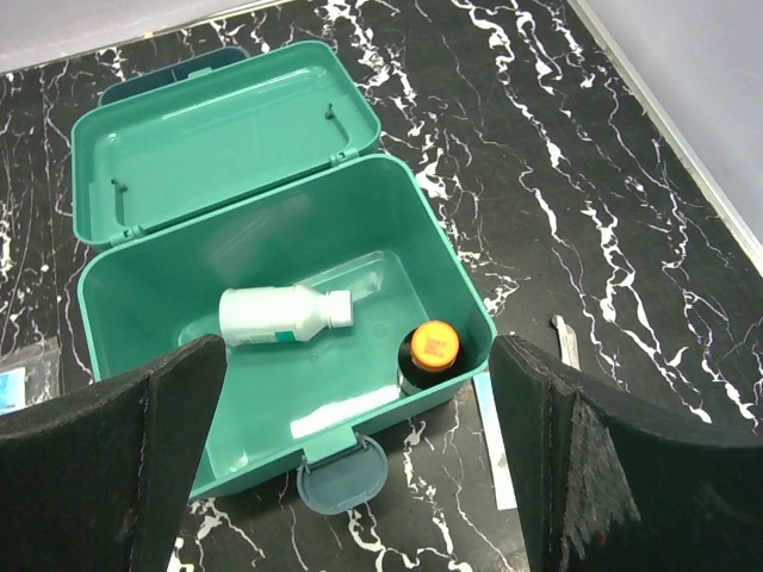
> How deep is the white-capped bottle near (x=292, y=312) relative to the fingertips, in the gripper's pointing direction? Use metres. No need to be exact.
0.13
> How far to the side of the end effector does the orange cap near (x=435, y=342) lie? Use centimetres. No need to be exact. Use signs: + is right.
+4
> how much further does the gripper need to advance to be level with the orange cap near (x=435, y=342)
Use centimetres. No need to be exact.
7
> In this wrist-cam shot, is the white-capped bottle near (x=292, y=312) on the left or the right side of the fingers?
left
